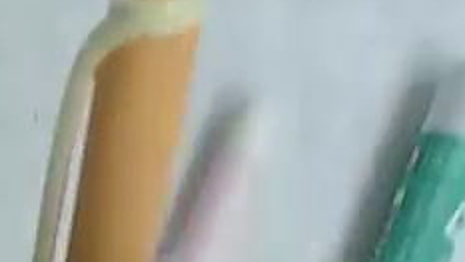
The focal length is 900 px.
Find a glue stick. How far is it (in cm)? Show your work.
Location: (450, 159)
Edges: (396, 190), (464, 217)
Size in the image = √((464 − 396)² + (217 − 190)²) = 73 px
Actual size ≈ 1.8 cm
Distance from the camera = focal length × actual size ÷ size in the image = 900 × 1.8 ÷ 73 = 22.2 cm
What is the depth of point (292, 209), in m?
0.24
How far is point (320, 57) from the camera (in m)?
0.24
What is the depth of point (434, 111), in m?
0.23
